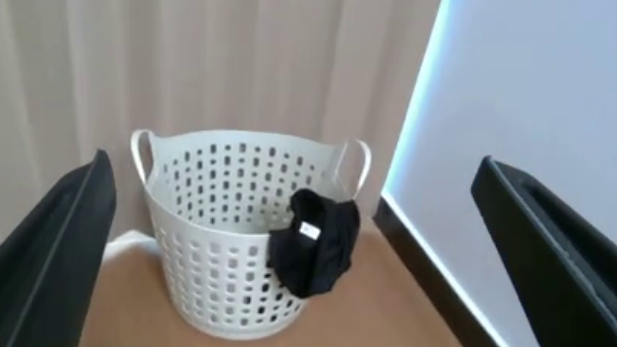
> How far is point 237,17 from me, looking through this camera?
~98.7 centimeters.
> Could you estimate how far point 212,267 is from the camera?
~87.5 centimeters.
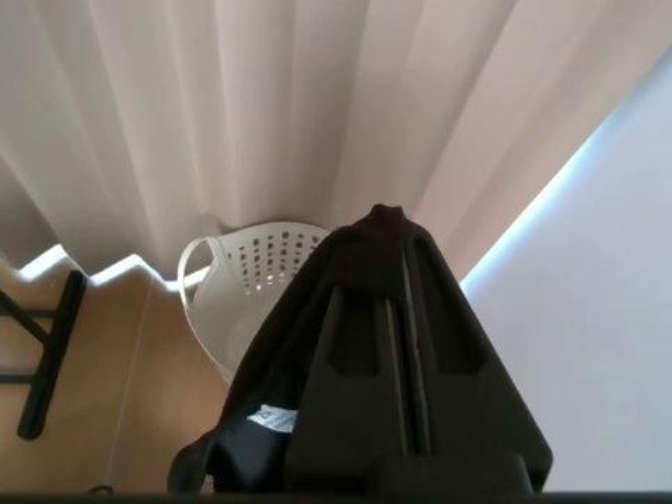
> How far is point 42,255 from me, looking through this camera?
~119.5 centimeters.
> Could you estimate how far point 476,167 is from the camera?
~83.7 centimeters.
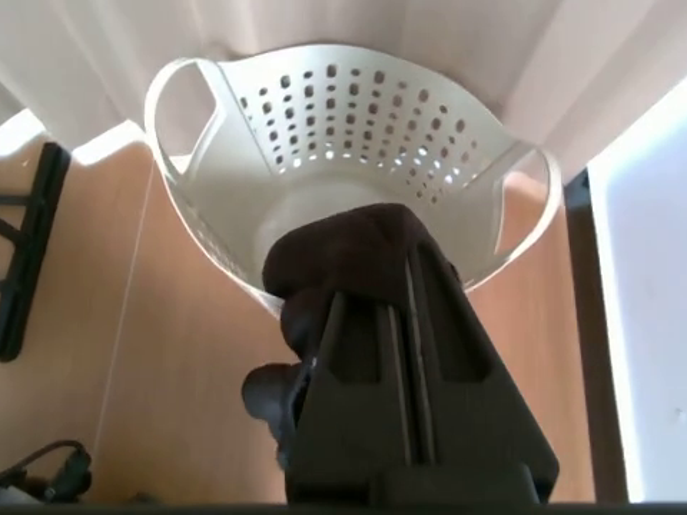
> How far is point 308,212 from me, looking through this camera?
~86.3 centimeters.
> Could you estimate how far point 548,33 is from the camera?
~56.5 centimeters.
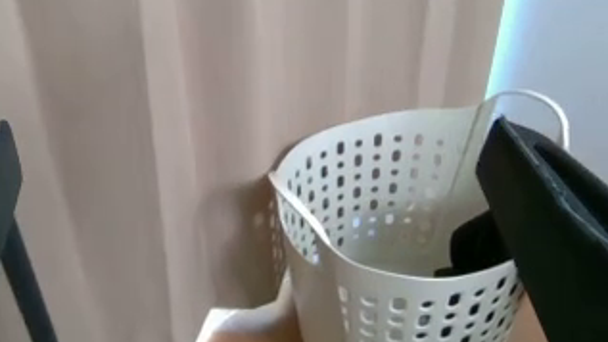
> How far is point 85,98 from me, looking through this camera?
~73.3 centimeters.
> Could you estimate how far point 436,22 is from the camera?
~111.5 centimeters.
